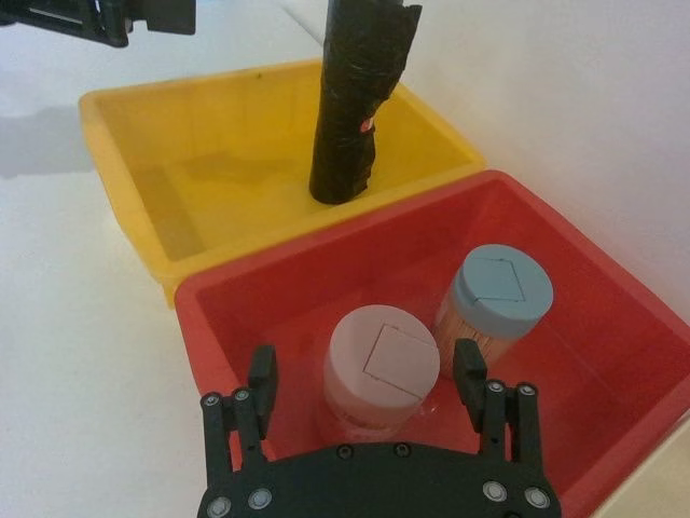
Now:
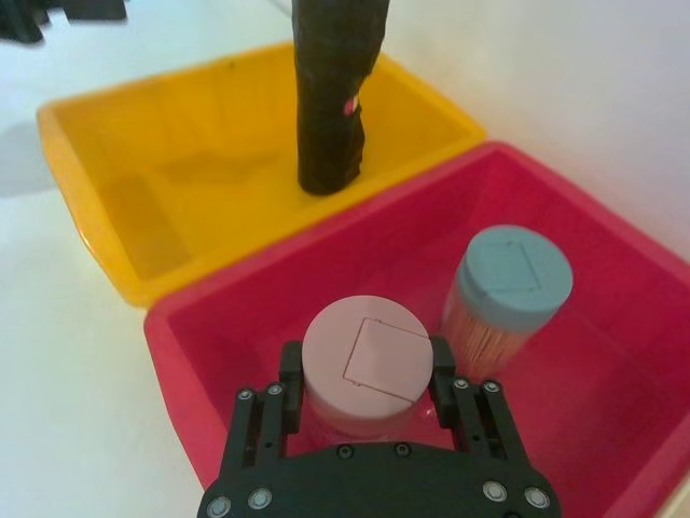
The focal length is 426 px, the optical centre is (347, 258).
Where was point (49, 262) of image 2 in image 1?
[71, 240]
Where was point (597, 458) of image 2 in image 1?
[562, 461]
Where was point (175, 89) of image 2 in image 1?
[206, 92]
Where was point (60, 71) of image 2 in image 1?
[93, 63]
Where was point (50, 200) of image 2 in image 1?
[75, 182]
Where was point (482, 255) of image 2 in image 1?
[476, 267]
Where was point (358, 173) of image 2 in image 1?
[365, 187]
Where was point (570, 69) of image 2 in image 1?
[565, 113]
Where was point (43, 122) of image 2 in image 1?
[85, 110]
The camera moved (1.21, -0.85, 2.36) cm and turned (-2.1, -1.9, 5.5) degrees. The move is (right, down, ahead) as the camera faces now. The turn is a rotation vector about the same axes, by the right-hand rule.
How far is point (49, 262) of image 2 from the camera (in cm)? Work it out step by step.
Match in image 1: (71, 240)
Lens distortion: small
Corrected for the turn = (71, 240) rotated by (2.1, 1.9, -5.5) degrees = (89, 250)
Disparity in x = 89 − 49 = 40 px
Pixels from centre = 89 − 347 = -258 px
Depth = (focal length × move right − pixels from centre × move ahead) / disparity = (426 × 1.21 − (-258) × 2.36) / 40 = (515.46 − (-608.88)) / 40 = 1124.34 / 40 = 28.1 cm
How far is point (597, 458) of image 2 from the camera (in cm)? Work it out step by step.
Match in image 1: (562, 461)
Lens distortion: small
Corrected for the turn = (562, 461) rotated by (2.1, 1.9, -5.5) degrees = (594, 424)
Disparity in y = 424 − 458 = -34 px
Pixels from centre = 424 − 258 = 166 px
Depth = (focal length × move down − pixels from centre × move ahead) / disparity = (426 × (-0.85) − 166 × 2.36) / (-34) = (-362.1 − 391.76) / (-34) = -753.86 / (-34) = 22.2 cm
